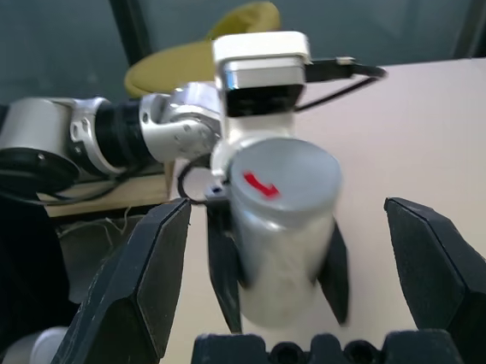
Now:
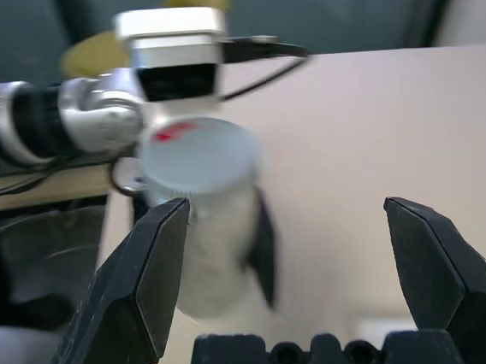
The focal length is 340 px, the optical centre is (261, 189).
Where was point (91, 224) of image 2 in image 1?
hidden
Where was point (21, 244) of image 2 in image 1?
[79, 248]
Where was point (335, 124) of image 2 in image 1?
[392, 138]
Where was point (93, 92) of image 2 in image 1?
[169, 107]
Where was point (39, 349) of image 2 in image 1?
hidden
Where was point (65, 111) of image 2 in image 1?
[144, 125]
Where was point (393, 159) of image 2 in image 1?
[456, 175]
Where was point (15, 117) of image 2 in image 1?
[97, 130]
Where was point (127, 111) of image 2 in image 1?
[199, 124]
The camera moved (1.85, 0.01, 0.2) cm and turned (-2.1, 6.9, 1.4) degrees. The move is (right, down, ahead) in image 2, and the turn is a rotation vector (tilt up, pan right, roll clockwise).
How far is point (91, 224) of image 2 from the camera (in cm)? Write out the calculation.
Match in image 1: hidden, so can't triangulate
Estimated depth ≈ 127.9 cm
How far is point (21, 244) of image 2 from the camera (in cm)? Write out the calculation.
Match in image 1: (79, 248)
Lens distortion: small
Corrected for the turn = (79, 248) rotated by (2.1, -6.9, -1.4) degrees = (25, 244)
Shift in x = 25 - 21 = 4 px, too small to triangulate
Estimated depth ≈ 120.4 cm
